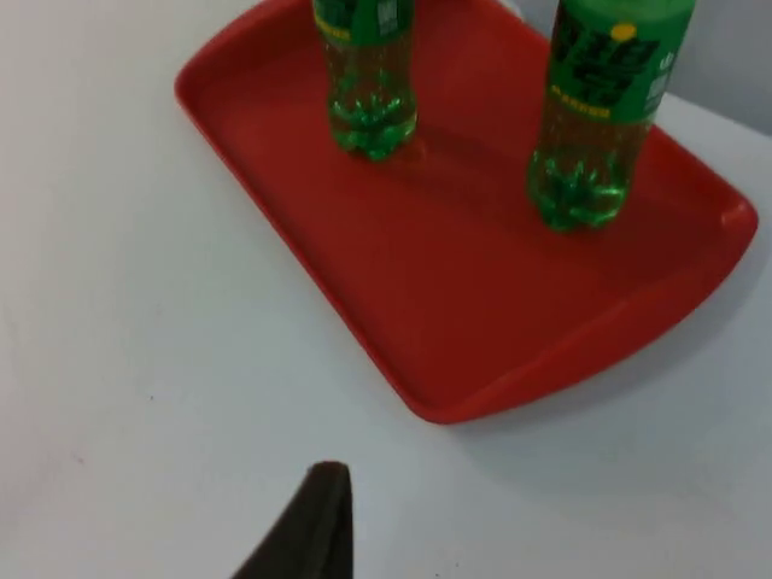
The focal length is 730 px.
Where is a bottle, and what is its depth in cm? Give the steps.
Pixel: (615, 47)
Edges: (544, 100), (651, 119)
Span in pixels = √((651 − 544)² + (119 − 100)²) = 109 px
Physical span ≈ 5.7 cm
Depth = focal length × physical span ÷ span in pixels = 730 × 5.7 ÷ 109 = 38.2 cm
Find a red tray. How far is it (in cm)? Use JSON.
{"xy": [484, 313], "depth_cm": 43.9}
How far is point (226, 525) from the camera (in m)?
0.380
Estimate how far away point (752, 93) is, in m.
0.532
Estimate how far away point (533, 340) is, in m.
0.427
